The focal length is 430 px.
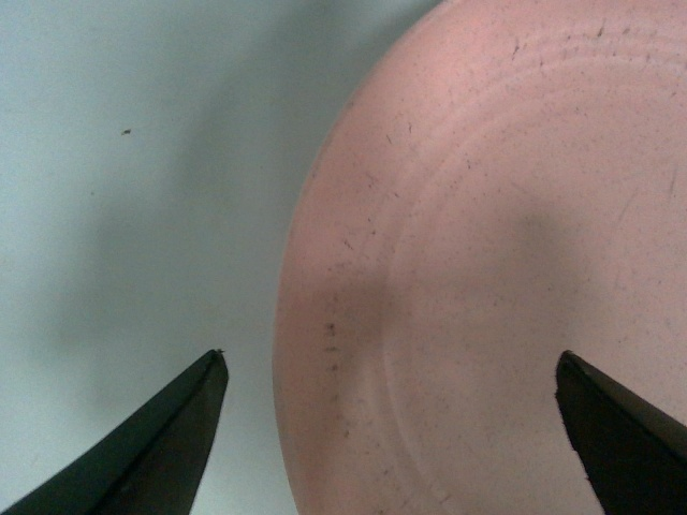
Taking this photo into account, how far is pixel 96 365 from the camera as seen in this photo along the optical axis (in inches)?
5.01

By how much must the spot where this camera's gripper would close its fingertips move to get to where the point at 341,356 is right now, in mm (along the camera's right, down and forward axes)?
(-9, 5, 19)

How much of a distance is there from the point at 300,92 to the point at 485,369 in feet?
0.351

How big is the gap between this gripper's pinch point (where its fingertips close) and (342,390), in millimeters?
25

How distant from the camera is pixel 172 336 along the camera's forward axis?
5.12 inches

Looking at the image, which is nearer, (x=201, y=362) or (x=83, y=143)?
(x=201, y=362)

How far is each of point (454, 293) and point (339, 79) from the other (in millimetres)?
78

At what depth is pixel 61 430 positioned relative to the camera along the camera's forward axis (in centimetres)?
12.5

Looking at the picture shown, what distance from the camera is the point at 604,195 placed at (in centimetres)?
14.0

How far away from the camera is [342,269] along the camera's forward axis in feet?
0.405

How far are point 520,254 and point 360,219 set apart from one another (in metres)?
0.055

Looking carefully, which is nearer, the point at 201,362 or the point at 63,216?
the point at 201,362

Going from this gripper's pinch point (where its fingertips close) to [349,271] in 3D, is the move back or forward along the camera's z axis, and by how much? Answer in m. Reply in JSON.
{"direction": "forward", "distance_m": 0.022}

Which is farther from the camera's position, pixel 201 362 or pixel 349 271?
pixel 349 271

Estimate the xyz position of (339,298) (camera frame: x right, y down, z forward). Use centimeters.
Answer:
(-0.1, 1.0, 12.3)

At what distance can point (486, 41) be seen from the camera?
0.408 ft

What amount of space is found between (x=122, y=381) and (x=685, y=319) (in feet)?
0.593

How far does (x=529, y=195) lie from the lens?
137 mm

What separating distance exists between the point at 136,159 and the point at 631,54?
0.530 feet

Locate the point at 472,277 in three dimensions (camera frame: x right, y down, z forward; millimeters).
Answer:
(41, 4, 134)

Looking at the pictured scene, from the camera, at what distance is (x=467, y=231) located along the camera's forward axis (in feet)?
0.441

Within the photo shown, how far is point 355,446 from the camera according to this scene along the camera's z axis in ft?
0.395

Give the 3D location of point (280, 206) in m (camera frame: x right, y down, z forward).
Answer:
(-0.020, -0.018, 0.135)

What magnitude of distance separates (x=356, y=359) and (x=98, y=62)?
0.402 ft

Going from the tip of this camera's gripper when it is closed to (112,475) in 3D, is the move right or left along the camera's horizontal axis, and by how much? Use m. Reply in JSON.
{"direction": "left", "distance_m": 0.043}
